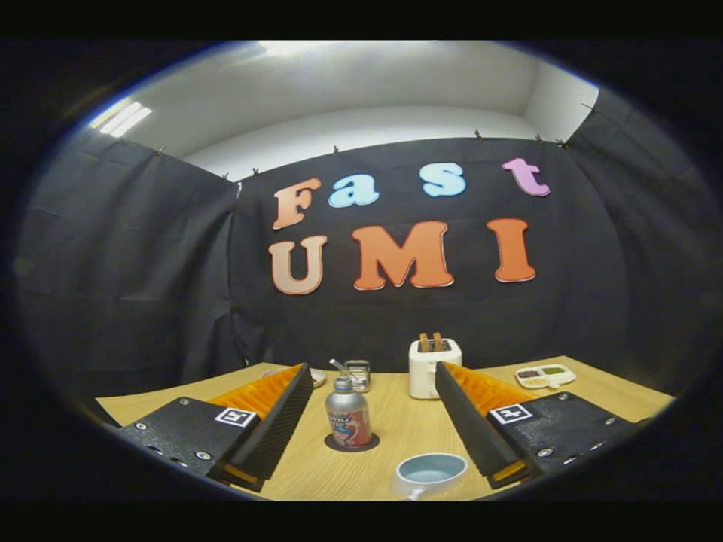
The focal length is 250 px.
**Question:** Which is more close to camera, point 446,424 or point 444,182?
**Answer:** Closer: point 446,424

**Question:** What's the distance from my viewpoint to point 255,293? Roughly is fine.
**Answer:** I'd say 1029 millimetres.

**Question:** So how far away from us is point 304,235 in this picture? Roughly is fine.
**Answer:** Around 1012 millimetres.

**Question:** From this vantage point, how far off is point 546,191? Roughly is fine.
**Answer:** The camera is 697 millimetres from point 546,191.

**Question:** What's the depth of point 515,150 in this frame? Roughly is fine.
**Answer:** 778 millimetres or so.

**Question:** Let me know the depth of point 496,163. Roughly is fine.
**Answer:** That's 800 millimetres.

**Question:** How far is point 546,191 away from point 444,182? Roughly is fine.
**Answer:** Close to 440 millimetres.

